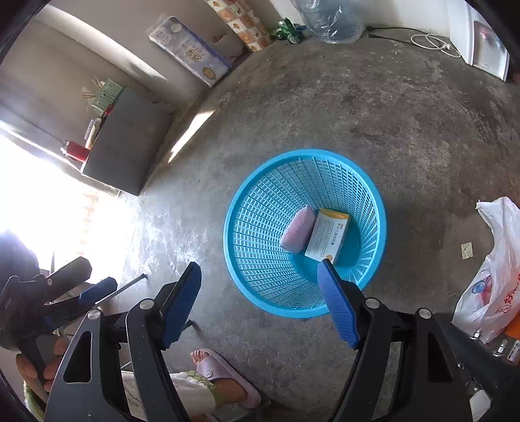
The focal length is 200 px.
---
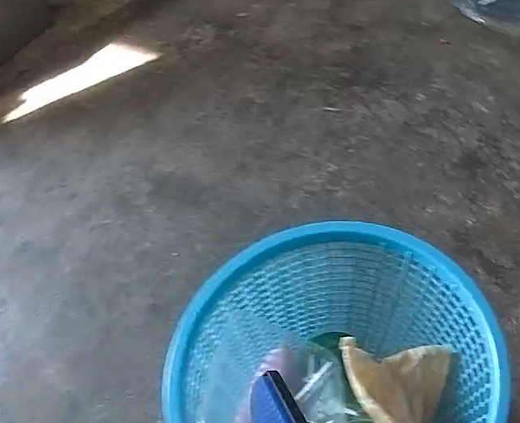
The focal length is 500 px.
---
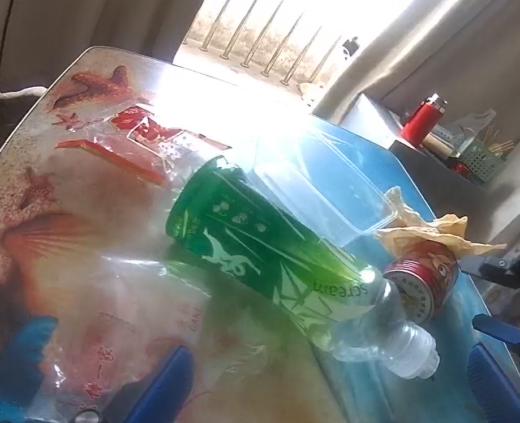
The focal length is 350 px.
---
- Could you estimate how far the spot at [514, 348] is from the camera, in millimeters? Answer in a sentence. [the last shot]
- The camera's distance to the spot at [514, 348] comes out to 232 mm.
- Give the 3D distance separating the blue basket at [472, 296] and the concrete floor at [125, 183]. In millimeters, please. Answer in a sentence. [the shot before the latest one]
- In the real scene, the blue basket at [472, 296] and the concrete floor at [125, 183] are separated by 564 mm, point to point.
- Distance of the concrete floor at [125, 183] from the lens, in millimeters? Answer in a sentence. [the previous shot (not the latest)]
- The depth of the concrete floor at [125, 183] is 757 mm.
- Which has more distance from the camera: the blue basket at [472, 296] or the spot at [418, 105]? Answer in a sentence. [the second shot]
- Of the spot at [418, 105] and the blue basket at [472, 296], the more remote from the camera is the spot at [418, 105].
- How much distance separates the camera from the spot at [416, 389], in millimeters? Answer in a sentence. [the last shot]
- The spot at [416, 389] appears at a camera distance of 241 mm.
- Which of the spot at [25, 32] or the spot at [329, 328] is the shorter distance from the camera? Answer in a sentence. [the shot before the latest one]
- Of the spot at [25, 32] and the spot at [329, 328], the camera is closer to the spot at [329, 328].
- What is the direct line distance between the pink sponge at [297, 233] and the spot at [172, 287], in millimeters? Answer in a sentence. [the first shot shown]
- The 3D distance between the pink sponge at [297, 233] and the spot at [172, 287] comes to 363 mm.
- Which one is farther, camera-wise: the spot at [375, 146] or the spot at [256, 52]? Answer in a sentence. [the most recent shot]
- Of the pair the spot at [375, 146] and the spot at [256, 52], the one farther out is the spot at [256, 52].
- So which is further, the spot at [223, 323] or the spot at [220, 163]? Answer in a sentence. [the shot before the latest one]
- Comparing the spot at [220, 163] and the spot at [223, 323], the more distant object is the spot at [220, 163].
